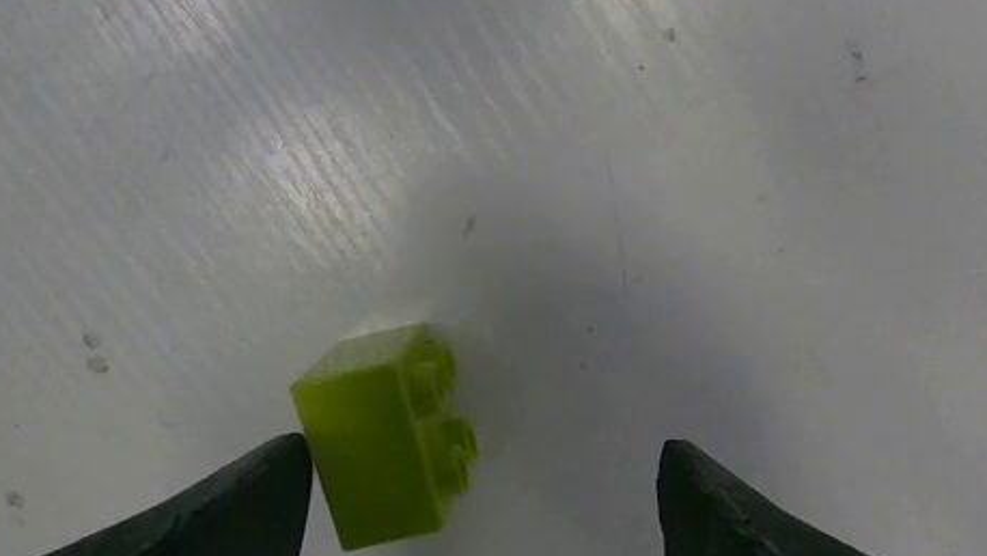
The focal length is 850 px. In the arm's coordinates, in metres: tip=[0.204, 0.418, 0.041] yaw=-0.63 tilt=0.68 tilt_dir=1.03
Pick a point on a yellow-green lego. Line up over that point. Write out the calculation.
Yellow-green lego: at (391, 451)
Spot straight below the gripper: (486, 441)
Offset right in the picture ≈ -0.014 m
Offset up in the picture ≈ 0.005 m
Picture right, in the arm's axes = (cos(yaw), sin(yaw)) = (cos(-0.63), sin(-0.63)) = (0.808, -0.589)
Picture up, in the arm's axes = (-sin(yaw), cos(yaw)) = (0.589, 0.808)
Move = offset right · picture right + offset up · picture up = -0.014 · (0.808, -0.589) + 0.005 · (0.589, 0.808) = (-0.008, 0.012) m
New position = tip + move = (0.204, 0.418) + (-0.008, 0.012) = (0.196, 0.430) m
Length of the move = √((-0.008)² + 0.012²) = 0.014 m
Lined up already (within 0.02 m)? 0.014 < 0.02, so yes
